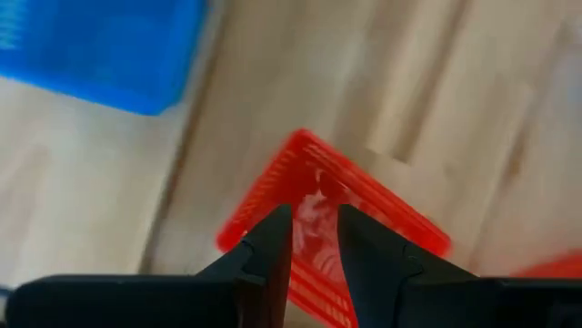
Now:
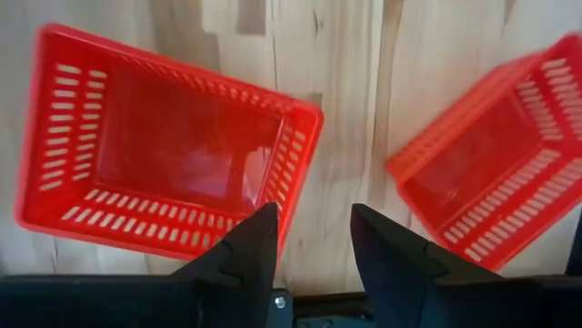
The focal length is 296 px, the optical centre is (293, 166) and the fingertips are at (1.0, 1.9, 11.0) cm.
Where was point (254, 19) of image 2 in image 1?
[405, 152]
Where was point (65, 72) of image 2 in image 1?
[287, 154]
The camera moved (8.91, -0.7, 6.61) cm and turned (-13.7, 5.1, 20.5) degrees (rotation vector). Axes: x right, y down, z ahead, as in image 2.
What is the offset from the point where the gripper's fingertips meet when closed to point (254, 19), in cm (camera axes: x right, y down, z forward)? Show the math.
Same point in image 1: (405, 152)
Lens distortion: small
Without the rotation = (405, 152) rotated by (13.7, -5.1, -20.5) degrees = (357, 46)
Shift in x = 357 - 254 = 103 px
Pixels from centre = 357 - 293 = 64 px
Depth = (focal length × move right - pixels from centre × move ahead) / shift = (296 × 8.91 - 64 × 6.61) / 103 = (2637.36 - 423.04) / 103 = 2214.32 / 103 = 21.5 cm
Right of the camera = (x - centre x) × depth / focal length = (254 - 293) × 21.5 / 296 = -2.8 cm
Down from the camera = (y - centre y) × depth / focal length = (19 - 166) × 21.5 / 296 = -10.7 cm
Offset = (right, down, depth) - fingertips = (-2.8, -10.7, 21.5) - (1.0, 1.9, 11.0) = (-3.8, -12.6, 10.5) cm
Is that point where the fingertips would close? no
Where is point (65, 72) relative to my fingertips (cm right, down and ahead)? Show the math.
Same point in image 1: (287, 154)
Lens distortion: small
Without the rotation = (287, 154) rotated by (13.7, -5.1, -20.5) degrees = (243, 90)
Shift in x = 243 - 65 = 178 px
Pixels from centre = 243 - 293 = -50 px
Depth = (focal length × move right - pixels from centre × move ahead) / shift = (296 × 8.91 - (-50) × 6.61) / 178 = (2637.36 - (-330.5)) / 178 = 2967.86 / 178 = 16.7 cm
Right of the camera ≈ -13.0 cm
Down from the camera ≈ -5.4 cm
Offset = (right, down, depth) - fingertips = (-13.0, -5.4, 16.7) - (1.0, 1.9, 11.0) = (-14.0, -7.3, 5.7) cm
Is that point where the fingertips would close? no
